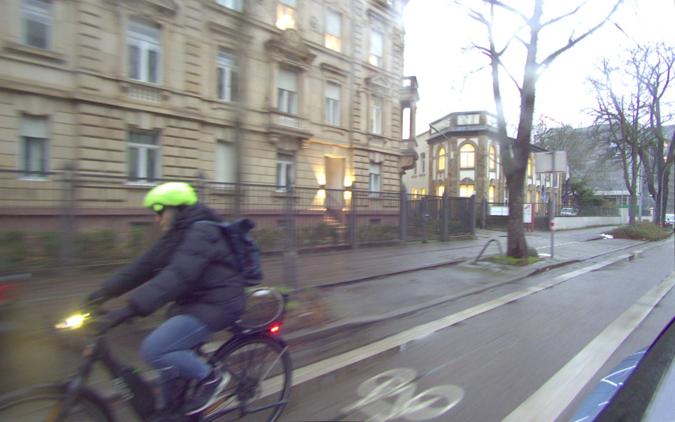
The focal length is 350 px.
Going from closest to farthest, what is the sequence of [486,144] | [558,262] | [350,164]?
1. [558,262]
2. [350,164]
3. [486,144]

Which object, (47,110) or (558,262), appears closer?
(558,262)

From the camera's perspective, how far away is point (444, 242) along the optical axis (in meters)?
14.5

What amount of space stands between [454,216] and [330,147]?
7205 millimetres

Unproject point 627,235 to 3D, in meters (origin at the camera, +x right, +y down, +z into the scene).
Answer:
(18.02, 1.69, 21.38)

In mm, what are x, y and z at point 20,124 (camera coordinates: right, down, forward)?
(-9711, -2468, 10857)

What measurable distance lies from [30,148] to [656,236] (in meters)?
31.0

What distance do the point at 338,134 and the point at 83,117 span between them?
11463 millimetres

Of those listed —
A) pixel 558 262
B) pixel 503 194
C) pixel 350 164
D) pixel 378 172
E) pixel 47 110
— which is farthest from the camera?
pixel 503 194

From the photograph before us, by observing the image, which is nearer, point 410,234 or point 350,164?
point 410,234

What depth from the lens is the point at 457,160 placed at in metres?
30.5

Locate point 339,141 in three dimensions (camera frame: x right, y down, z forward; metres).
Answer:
(0.33, -3.41, 18.82)

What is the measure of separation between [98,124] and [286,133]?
7.43 metres

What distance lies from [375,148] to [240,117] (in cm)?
1640

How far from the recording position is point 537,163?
11.8 metres

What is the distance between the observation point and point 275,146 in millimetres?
16499

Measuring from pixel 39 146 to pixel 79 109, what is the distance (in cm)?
246

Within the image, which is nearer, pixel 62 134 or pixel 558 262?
pixel 558 262

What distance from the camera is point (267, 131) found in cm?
1609

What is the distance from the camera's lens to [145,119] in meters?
12.7

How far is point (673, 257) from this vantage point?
39.1 feet

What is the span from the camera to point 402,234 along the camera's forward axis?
13400 millimetres

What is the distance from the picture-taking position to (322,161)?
18.3m
